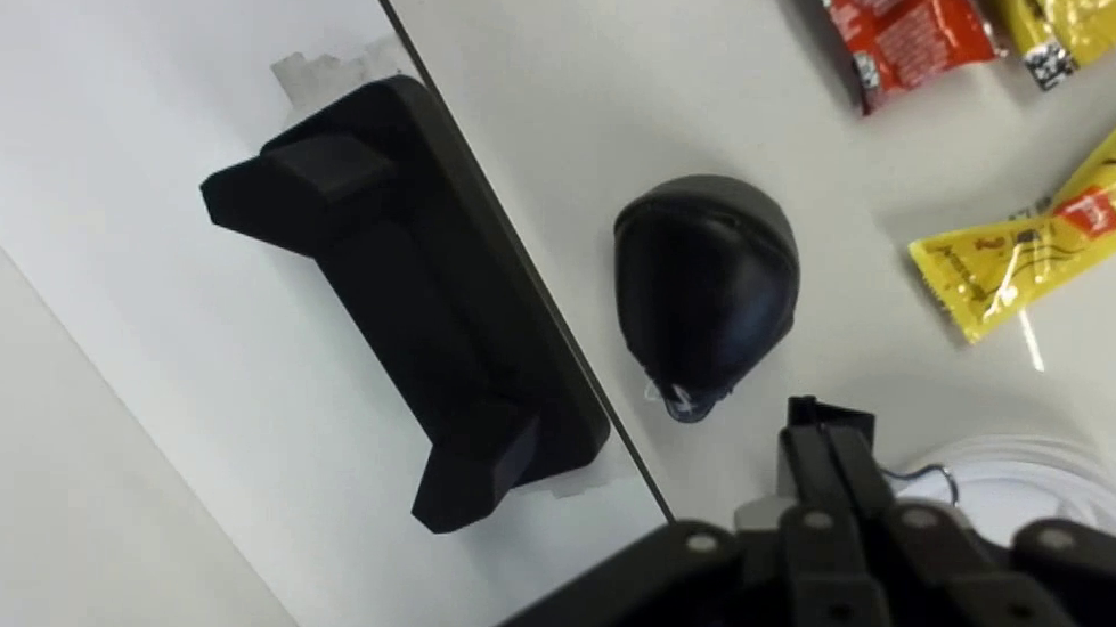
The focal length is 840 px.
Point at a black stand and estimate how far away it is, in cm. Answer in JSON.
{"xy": [431, 302], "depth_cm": 26.6}
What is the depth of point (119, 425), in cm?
33.8
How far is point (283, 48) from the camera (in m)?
0.256
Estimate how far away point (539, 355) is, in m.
0.268
